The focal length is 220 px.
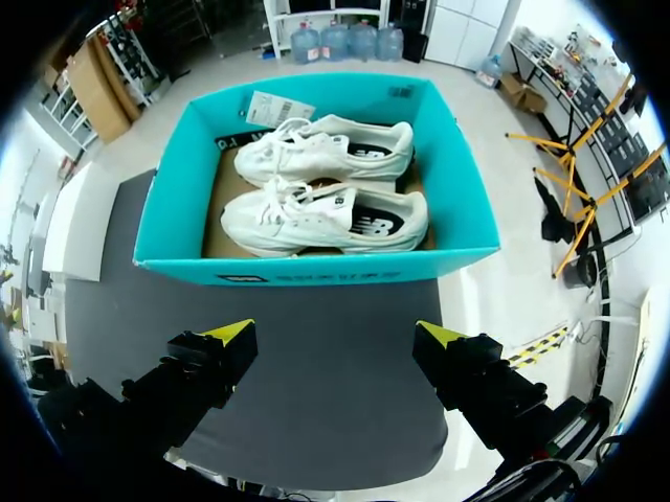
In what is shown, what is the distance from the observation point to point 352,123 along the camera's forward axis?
29.0 centimetres

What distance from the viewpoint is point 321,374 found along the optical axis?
0.285 m

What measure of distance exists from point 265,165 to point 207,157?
0.142m

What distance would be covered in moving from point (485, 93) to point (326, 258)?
2.784m

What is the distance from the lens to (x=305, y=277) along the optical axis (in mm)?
250

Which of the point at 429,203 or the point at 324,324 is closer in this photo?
the point at 324,324

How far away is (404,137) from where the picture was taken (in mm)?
256

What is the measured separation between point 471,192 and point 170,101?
318.5 centimetres

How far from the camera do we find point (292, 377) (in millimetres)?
284

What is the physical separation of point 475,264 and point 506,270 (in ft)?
0.833

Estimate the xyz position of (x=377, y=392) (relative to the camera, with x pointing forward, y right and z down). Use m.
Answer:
(0.274, 0.062, 0.218)

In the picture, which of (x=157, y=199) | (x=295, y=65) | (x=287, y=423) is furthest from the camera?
(x=295, y=65)

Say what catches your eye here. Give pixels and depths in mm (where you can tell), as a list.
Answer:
- box (314, 268)
- paper tag (273, 108): 312 mm

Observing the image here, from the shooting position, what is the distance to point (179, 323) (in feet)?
1.006

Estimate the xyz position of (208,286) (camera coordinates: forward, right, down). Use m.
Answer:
(0.327, -0.214, 0.068)

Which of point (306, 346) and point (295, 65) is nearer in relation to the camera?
point (306, 346)

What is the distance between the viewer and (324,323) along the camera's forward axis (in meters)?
0.308

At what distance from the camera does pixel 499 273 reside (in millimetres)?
1060
